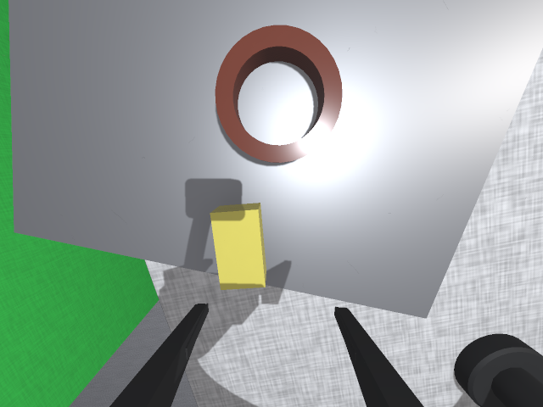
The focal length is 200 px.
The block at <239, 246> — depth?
I'd say 18.4 cm.
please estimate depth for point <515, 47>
17.9 cm or so.
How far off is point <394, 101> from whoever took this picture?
It's roughly 18.9 cm from the lens.
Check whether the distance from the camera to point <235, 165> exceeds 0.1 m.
Yes
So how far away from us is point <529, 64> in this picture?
Roughly 18.2 cm.
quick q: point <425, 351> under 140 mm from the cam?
No
